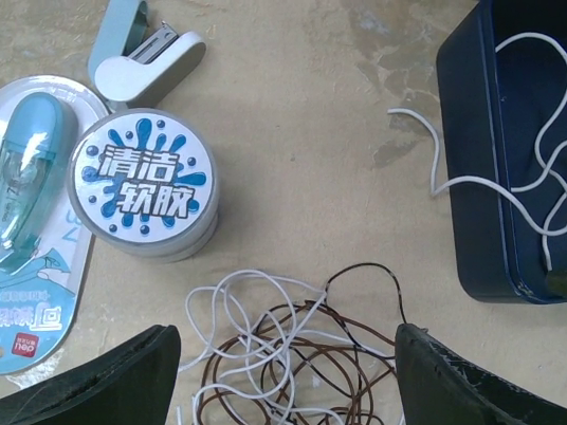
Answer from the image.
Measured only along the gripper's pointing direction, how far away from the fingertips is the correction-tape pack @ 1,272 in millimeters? Roughly 78 millimetres
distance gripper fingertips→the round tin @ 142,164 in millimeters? Roughly 106 millimetres
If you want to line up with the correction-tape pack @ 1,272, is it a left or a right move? Left
